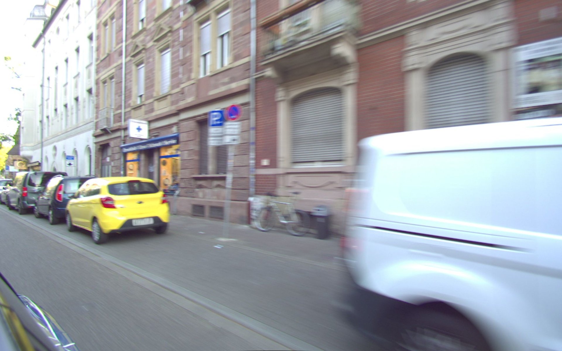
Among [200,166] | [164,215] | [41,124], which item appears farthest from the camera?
[41,124]

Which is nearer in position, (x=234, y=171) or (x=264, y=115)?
(x=264, y=115)

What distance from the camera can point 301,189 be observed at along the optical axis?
24.9ft

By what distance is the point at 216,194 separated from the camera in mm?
9788

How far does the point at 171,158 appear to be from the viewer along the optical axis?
40.4 ft

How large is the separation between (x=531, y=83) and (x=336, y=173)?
381cm

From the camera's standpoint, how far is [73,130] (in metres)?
21.6

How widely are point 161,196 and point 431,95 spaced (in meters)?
6.64

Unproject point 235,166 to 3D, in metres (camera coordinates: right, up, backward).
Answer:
(-1.31, 0.25, -9.25)

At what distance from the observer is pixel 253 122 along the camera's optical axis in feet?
29.0

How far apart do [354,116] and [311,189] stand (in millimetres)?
2035

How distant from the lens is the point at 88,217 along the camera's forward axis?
700cm

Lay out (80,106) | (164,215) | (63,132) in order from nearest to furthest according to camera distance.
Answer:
(164,215), (80,106), (63,132)

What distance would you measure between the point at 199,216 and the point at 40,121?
97.0ft

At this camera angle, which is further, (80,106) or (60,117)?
(60,117)

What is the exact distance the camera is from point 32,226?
31.7 ft

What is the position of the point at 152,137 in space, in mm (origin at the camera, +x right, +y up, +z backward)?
(-5663, 1646, -13265)

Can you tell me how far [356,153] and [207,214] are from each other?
224 inches

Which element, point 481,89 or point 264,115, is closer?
point 481,89

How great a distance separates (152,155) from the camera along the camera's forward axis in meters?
13.8

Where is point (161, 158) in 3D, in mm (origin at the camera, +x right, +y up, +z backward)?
(-5068, 691, -12841)

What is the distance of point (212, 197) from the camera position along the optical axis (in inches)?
393

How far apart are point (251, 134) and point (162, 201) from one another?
3156mm
